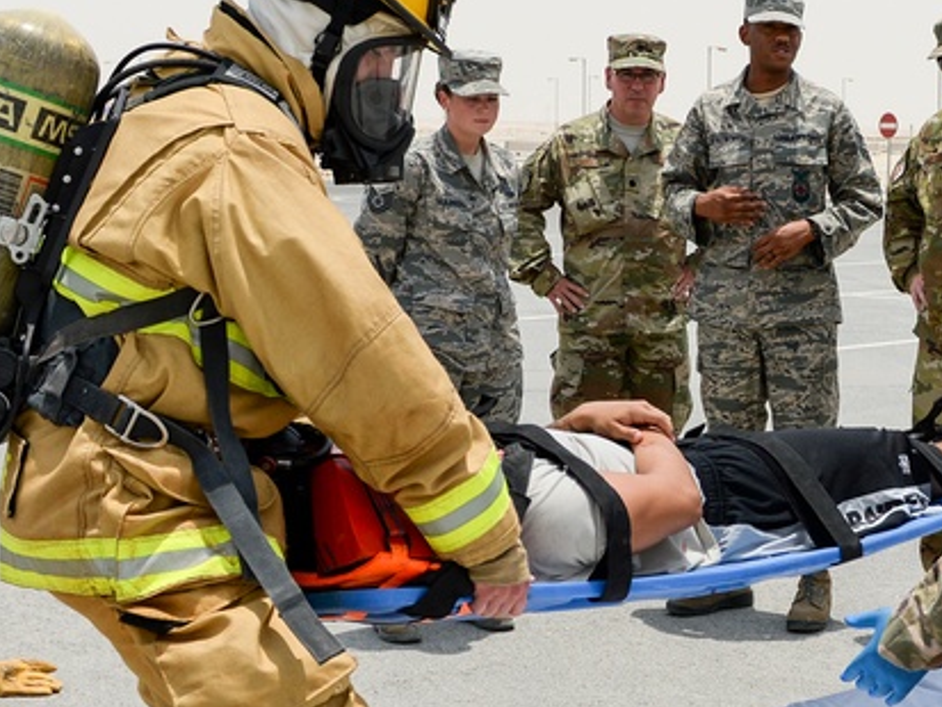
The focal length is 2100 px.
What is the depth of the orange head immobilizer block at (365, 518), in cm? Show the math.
Opposite edges: (294, 566), (439, 566)
Actual size ≈ 27.1 cm
Apparent size = 439 - 294 = 145 px
Distance = focal length * actual size / apparent size = 2100 * 27.1 / 145 = 392.5 cm
